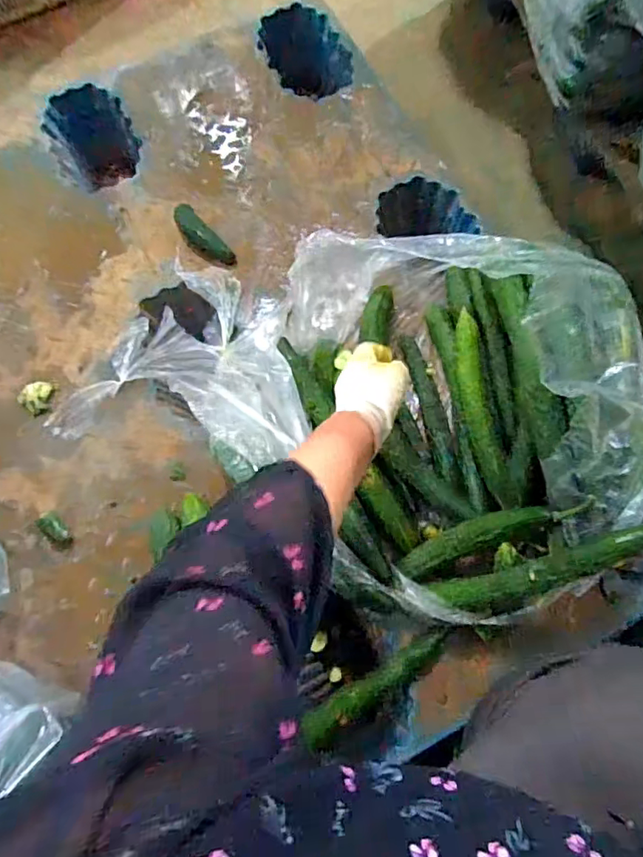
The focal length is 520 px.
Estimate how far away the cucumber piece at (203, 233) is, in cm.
80.2
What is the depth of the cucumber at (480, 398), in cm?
65.3
